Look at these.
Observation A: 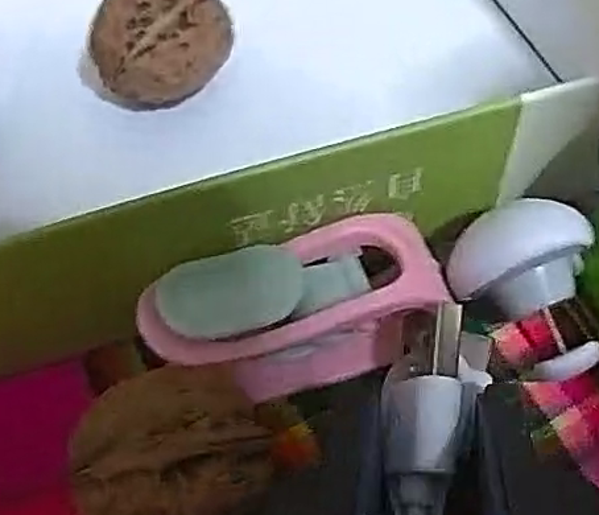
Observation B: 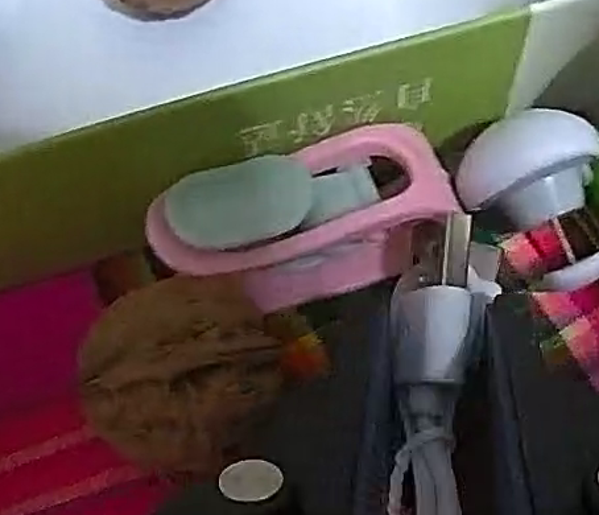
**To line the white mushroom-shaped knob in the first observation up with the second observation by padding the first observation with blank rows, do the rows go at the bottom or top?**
Bottom.

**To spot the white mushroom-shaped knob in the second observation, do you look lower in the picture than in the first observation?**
No.

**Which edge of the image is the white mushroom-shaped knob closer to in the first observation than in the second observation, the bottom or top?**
Bottom.

